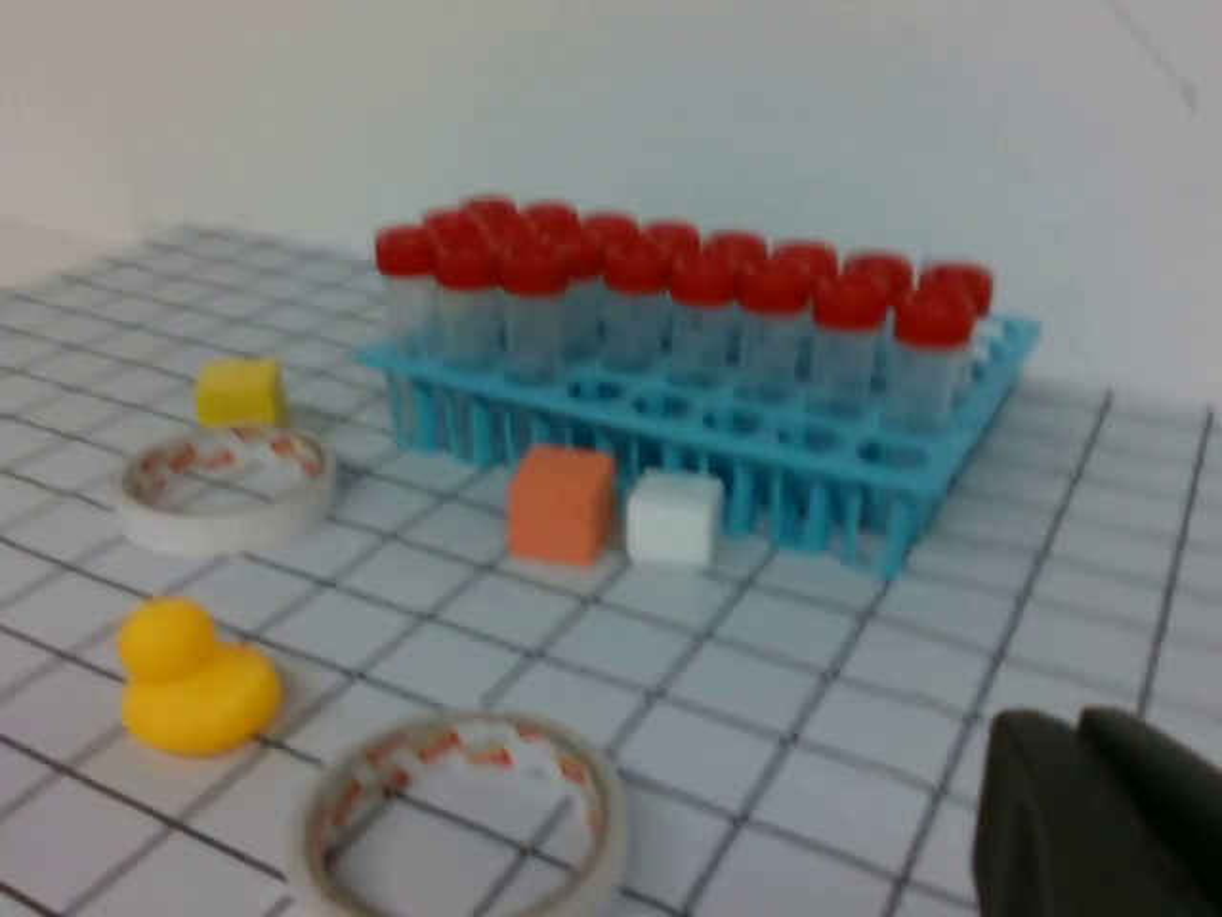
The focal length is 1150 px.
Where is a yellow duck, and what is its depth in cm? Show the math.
Position in the image: (201, 696)
Opposite edges: (118, 633), (251, 738)
Size in the image = √((251 - 118)² + (738 - 633)²) = 169 px
Physical size ≈ 5.2 cm
Distance = focal length · physical size / size in the image = 1150 · 5.2 / 169 = 35.4 cm
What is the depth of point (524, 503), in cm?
44.3
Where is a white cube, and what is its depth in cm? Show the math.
Position in the image: (673, 514)
Opposite edges: (626, 514), (721, 522)
Size in the image = √((721 - 626)² + (522 - 514)²) = 95 px
Physical size ≈ 3.7 cm
Distance = focal length · physical size / size in the image = 1150 · 3.7 / 95 = 44.8 cm
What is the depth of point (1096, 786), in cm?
9.5
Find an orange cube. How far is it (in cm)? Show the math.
Position in the image: (562, 488)
Opposite edges: (555, 560), (567, 448)
Size in the image = √((567 - 555)² + (560 - 448)²) = 113 px
Physical size ≈ 4.5 cm
Distance = focal length · physical size / size in the image = 1150 · 4.5 / 113 = 45.8 cm
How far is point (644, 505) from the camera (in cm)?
44.5
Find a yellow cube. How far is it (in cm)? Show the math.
Position in the image: (239, 392)
Opposite edges: (195, 395), (281, 390)
Size in the image = √((281 - 195)² + (395 - 390)²) = 86 px
Physical size ≈ 3.7 cm
Distance = focal length · physical size / size in the image = 1150 · 3.7 / 86 = 49.5 cm
